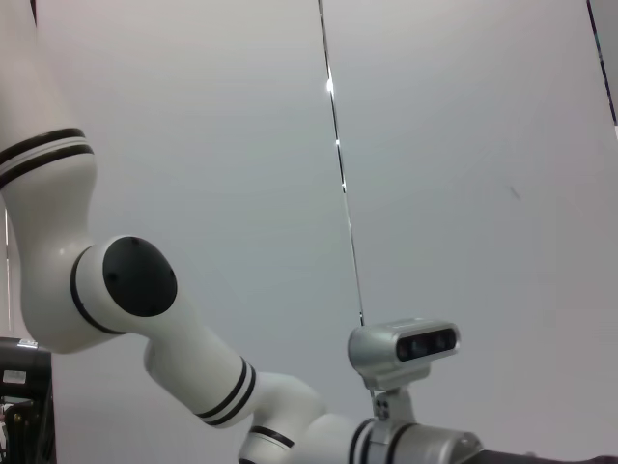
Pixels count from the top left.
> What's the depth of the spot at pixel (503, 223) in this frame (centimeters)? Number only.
81.1
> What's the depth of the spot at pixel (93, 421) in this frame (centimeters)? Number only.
72.0
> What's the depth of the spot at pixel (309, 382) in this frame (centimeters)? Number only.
75.6
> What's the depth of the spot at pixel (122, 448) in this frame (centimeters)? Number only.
71.7
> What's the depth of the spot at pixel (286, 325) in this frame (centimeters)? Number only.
76.9
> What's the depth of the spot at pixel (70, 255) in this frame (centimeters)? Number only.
43.2
